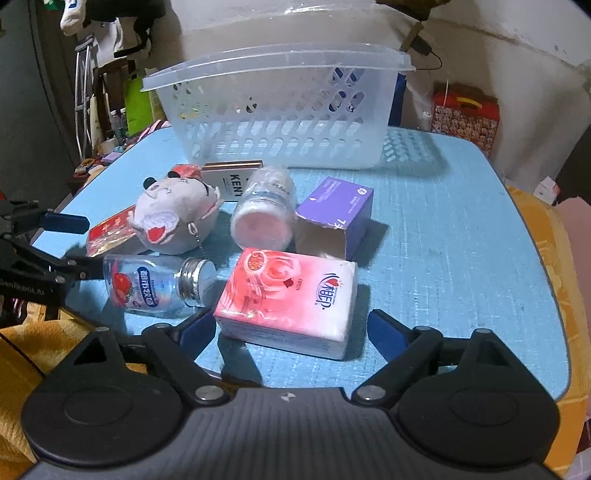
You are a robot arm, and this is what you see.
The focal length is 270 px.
**How far apart, point to point, are point <90, 187> and point <375, 332> (inches)? Roughly is fine.**
17

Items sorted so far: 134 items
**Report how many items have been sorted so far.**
So far, 134 items have been sorted.

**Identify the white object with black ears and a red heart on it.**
It is a small plush toy.

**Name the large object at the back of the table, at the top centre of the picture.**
A plastic basket

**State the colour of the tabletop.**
Light blue

**I'm trying to figure out if the red patterned box at <465, 118> or the white jar at <266, 211> is closer to the camera. Which?**
white jar

